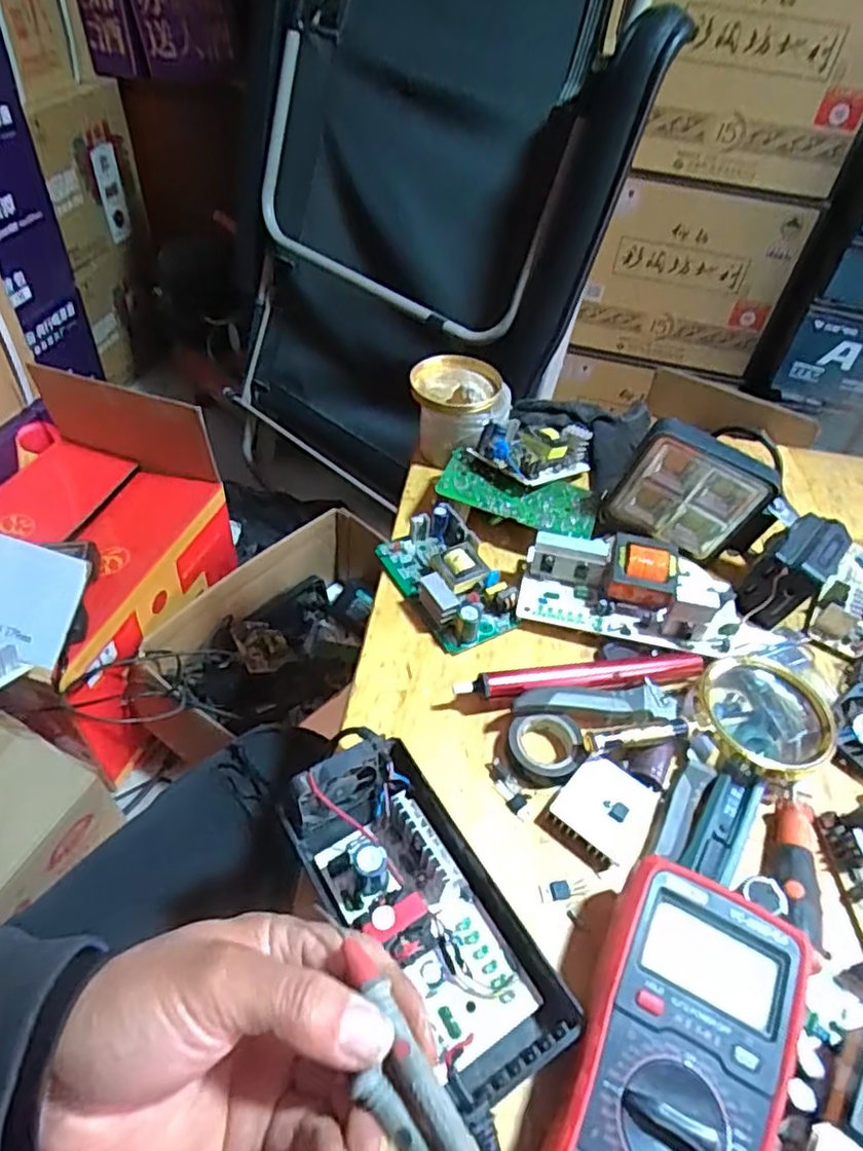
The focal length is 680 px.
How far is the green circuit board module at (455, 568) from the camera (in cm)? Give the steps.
Edges: (412, 517), (503, 634)
True span across the view ≈ 11.7 cm
Span in pixels = √((503 − 412)² + (634 − 517)²) = 148 px
Distance = focal length × true span / span in pixels = 680 × 11.7 / 148 = 53.8 cm
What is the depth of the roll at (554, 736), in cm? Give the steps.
Edges: (505, 750), (585, 751)
True span across the view ≈ 5.3 cm
Span in pixels = √((585 − 505)² + (751 − 750)²) = 80 px
Distance = focal length × true span / span in pixels = 680 × 5.3 / 80 = 45.0 cm
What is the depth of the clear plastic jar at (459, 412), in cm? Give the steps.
Edges: (442, 354), (442, 469)
True span across the view ≈ 10.9 cm
Span in pixels = 469 − 354 = 115 px
Distance = focal length × true span / span in pixels = 680 × 10.9 / 115 = 64.5 cm
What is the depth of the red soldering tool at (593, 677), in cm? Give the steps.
Edges: (454, 687), (704, 665)
True span across the view ≈ 17.9 cm
Span in pixels = √((704 − 454)² + (687 − 665)²) = 251 px
Distance = focal length × true span / span in pixels = 680 × 17.9 / 251 = 48.5 cm
